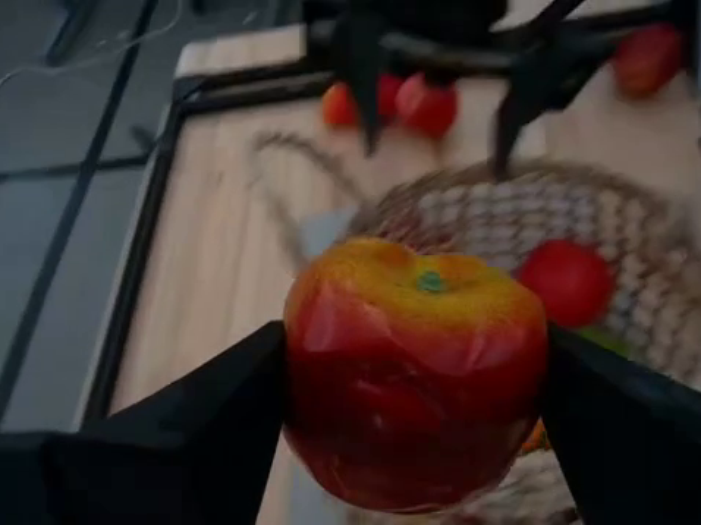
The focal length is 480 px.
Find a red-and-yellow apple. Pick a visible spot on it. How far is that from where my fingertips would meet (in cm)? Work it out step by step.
Where the fingertips would meet: pixel (417, 348), depth ≈ 11.0 cm
Red-and-yellow apple: pixel (412, 370), depth ≈ 8.2 cm
Ahead = object depth - fingertip depth = 8.2 - 11.0 = -2.8 cm
Right of the fingertips ≈ -0.3 cm
Down from the fingertips ≈ -0.1 cm
Total distance = sqrt(ahead^2 + right^2 + down^2) = sqrt((-2.8)^2 + (-0.3)^2 + (-0.1)^2) = 2.8 cm
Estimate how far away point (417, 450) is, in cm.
8.6
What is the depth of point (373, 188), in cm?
62.4
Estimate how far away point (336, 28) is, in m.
0.285
